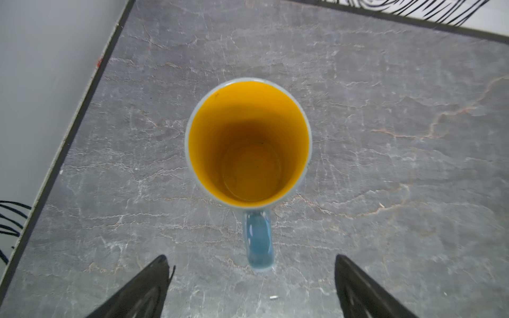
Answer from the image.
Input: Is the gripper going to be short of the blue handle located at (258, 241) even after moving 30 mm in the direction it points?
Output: no
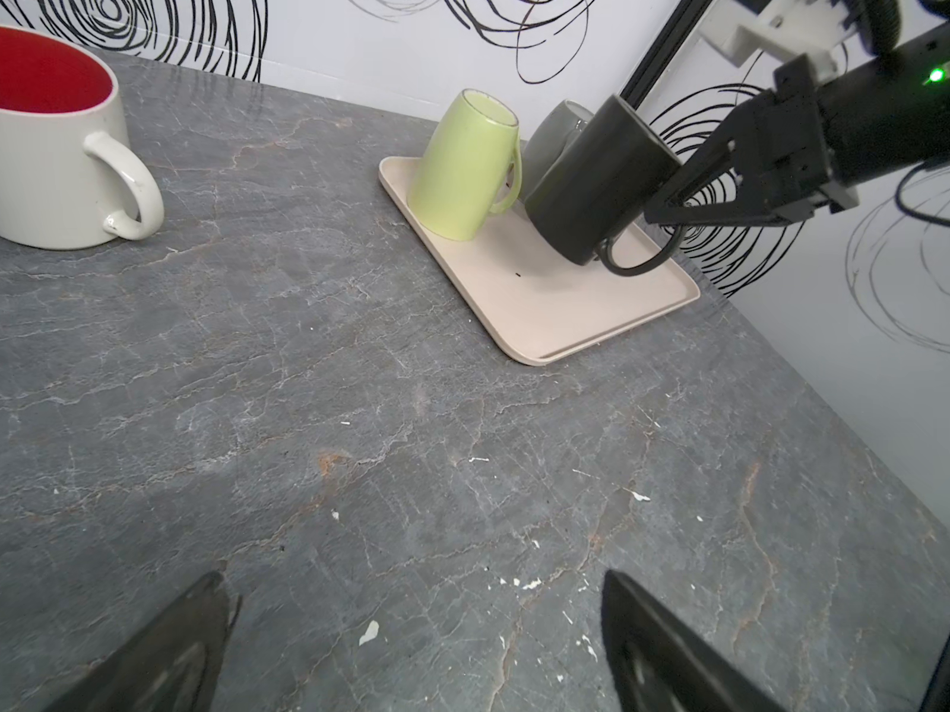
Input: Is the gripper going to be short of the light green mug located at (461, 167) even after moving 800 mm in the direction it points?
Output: no
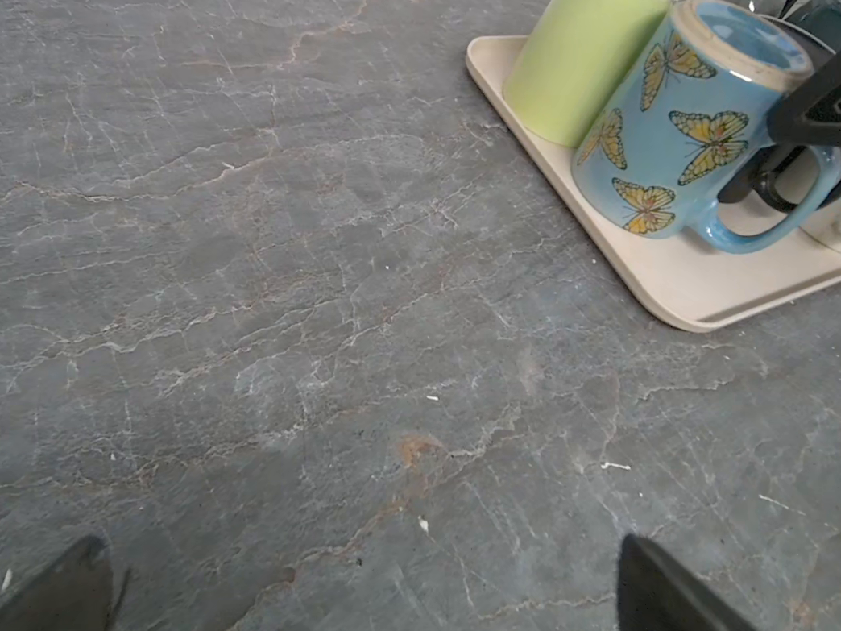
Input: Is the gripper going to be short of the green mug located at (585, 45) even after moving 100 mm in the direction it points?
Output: yes
